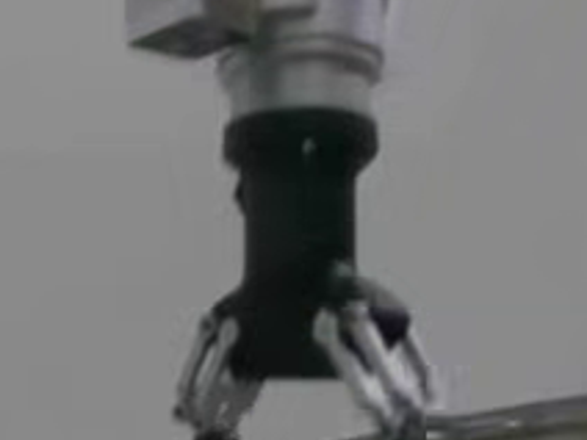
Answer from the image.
Question: What is the distance between the camera and the point at (214, 139)? Reply in plain English.
Answer: Seen from the camera, the point at (214, 139) lies at a depth of 78.7 cm.

Question: Could you check if the point at (283, 98) is closer to the camera than 30 cm? (yes/no)
Answer: no

Question: From the camera, how far is the point at (56, 258)? Reply in plain English.
Answer: From the lens, the point at (56, 258) is about 70.9 cm away.

Question: How far is the point at (499, 286) beyond the point at (109, 186) as seen from the camera? Reply in plain English.
Answer: The additional distance from the camera to the point at (499, 286), beyond the point at (109, 186), is 14.8 cm.

Question: What is the distance between the point at (56, 258) and the point at (499, 286), measured point to point? Reply in plain English.
Answer: Taking depth into account, the point at (56, 258) and the point at (499, 286) are 40.9 cm apart.

